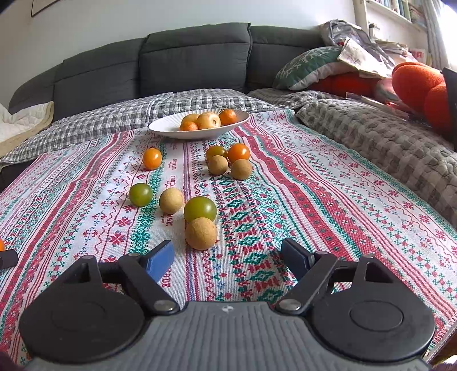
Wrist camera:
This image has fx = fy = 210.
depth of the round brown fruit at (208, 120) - 40.1 centimeters
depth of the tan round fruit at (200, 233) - 16.0 centimeters
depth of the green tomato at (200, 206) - 18.3 centimeters
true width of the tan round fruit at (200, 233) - 2.5 centimeters
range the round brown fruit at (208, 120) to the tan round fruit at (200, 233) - 29.8 centimeters
